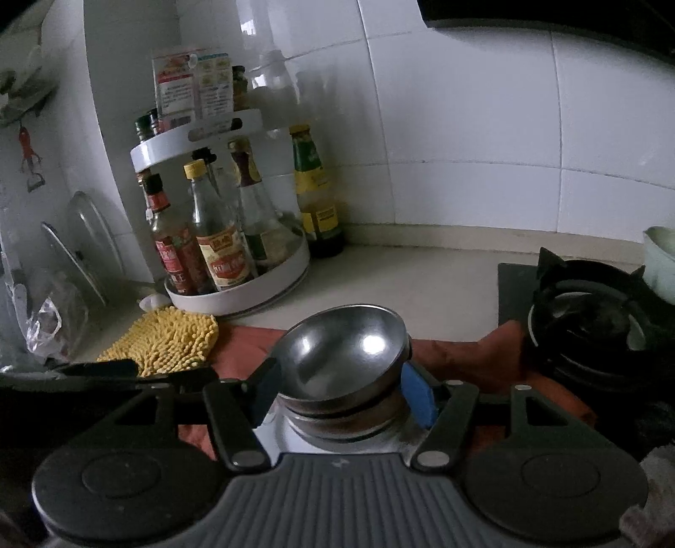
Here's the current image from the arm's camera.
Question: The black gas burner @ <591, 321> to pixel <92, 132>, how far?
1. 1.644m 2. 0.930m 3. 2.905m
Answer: 2. 0.930m

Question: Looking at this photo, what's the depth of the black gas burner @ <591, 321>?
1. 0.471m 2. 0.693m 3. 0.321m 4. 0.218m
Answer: 3. 0.321m

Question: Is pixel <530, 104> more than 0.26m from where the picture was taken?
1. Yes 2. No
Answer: 1. Yes

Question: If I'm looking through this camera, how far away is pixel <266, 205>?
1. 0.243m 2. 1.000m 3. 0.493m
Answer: 3. 0.493m

